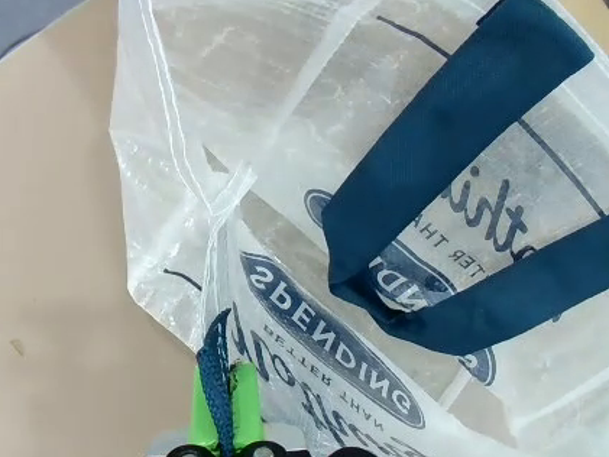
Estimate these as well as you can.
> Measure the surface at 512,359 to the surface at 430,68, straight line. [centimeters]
17 cm
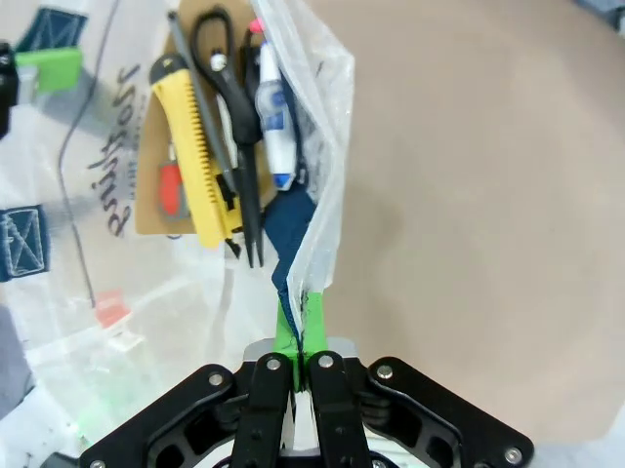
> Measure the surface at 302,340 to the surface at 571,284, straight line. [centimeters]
41 cm
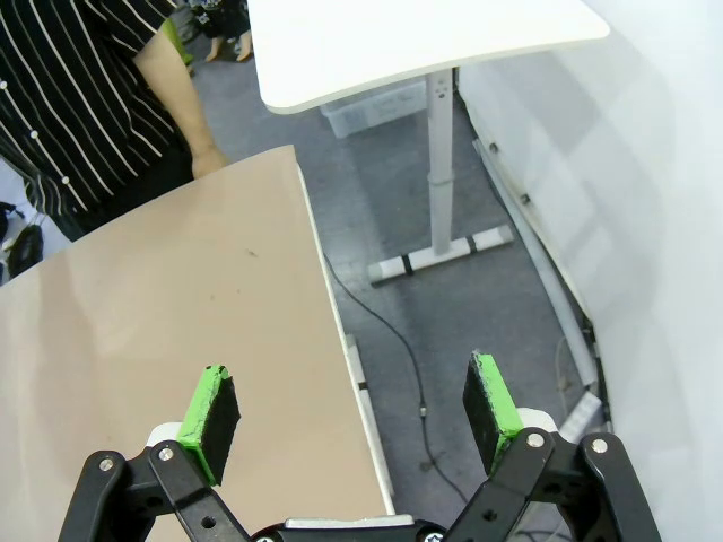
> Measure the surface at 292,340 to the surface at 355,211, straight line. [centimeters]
114 cm
